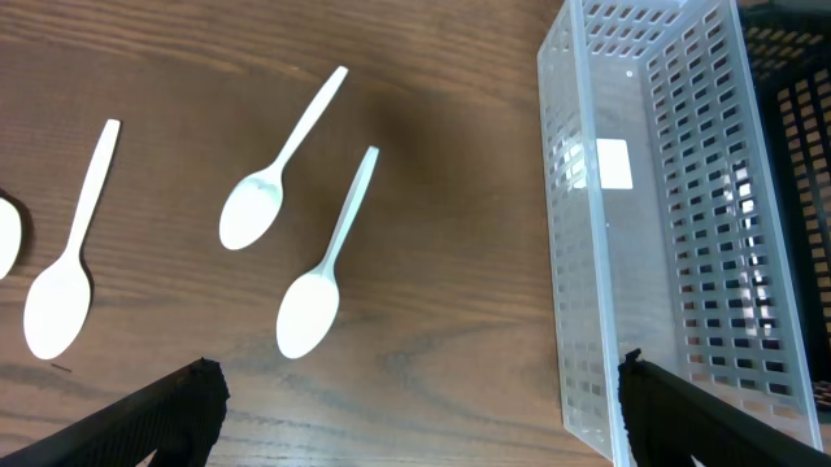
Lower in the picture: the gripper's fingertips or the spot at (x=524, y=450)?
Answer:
The spot at (x=524, y=450) is lower in the picture.
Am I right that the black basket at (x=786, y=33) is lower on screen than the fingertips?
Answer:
No.
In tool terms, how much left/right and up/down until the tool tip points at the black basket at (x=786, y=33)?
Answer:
Move 0.301 metres right and 0.070 metres up.
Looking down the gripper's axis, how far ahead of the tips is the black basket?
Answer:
The black basket is 0.311 metres ahead.
